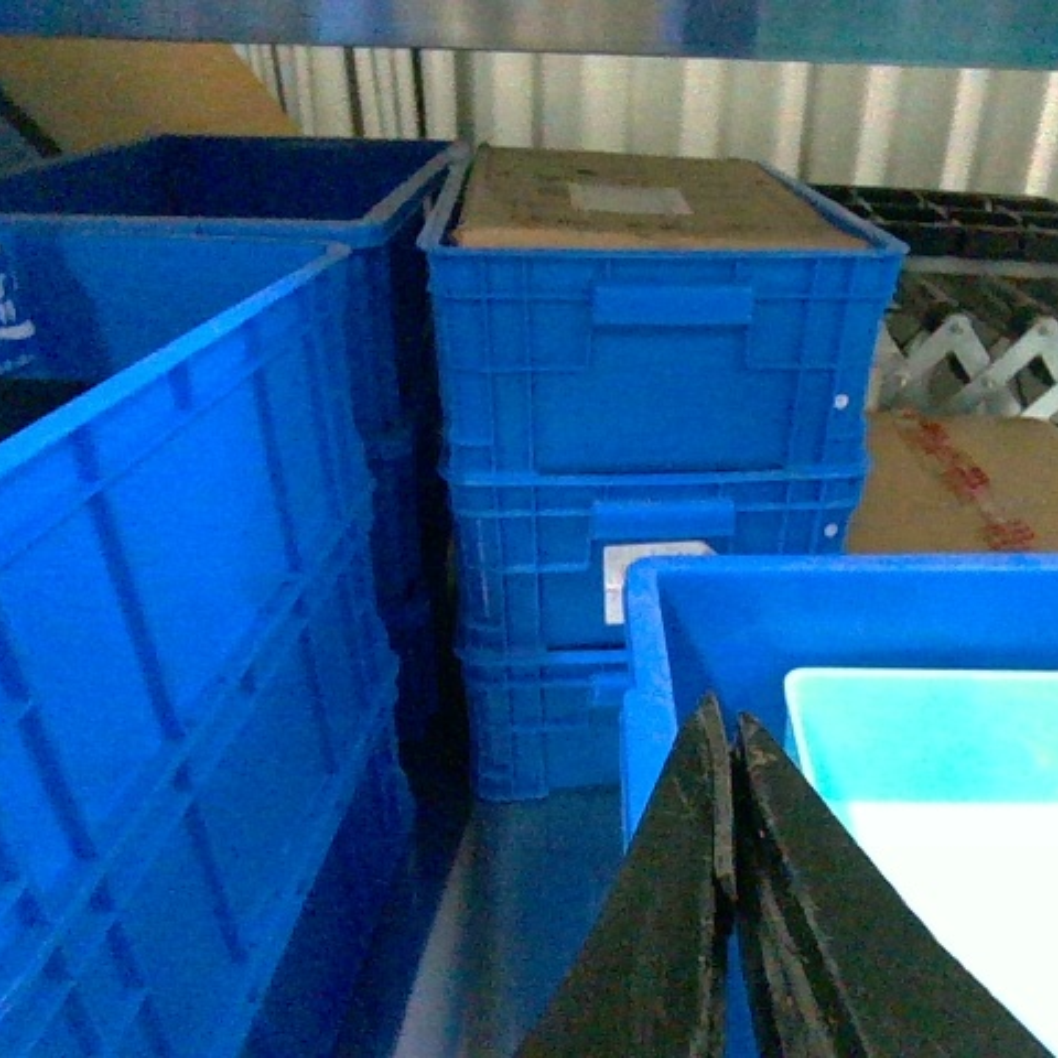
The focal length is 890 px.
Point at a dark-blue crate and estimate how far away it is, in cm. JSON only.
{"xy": [587, 362], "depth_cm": 59.3}
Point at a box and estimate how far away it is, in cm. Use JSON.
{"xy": [975, 483], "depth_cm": 95.5}
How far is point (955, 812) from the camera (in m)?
0.55
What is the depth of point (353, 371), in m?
0.59
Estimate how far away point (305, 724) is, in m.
0.52
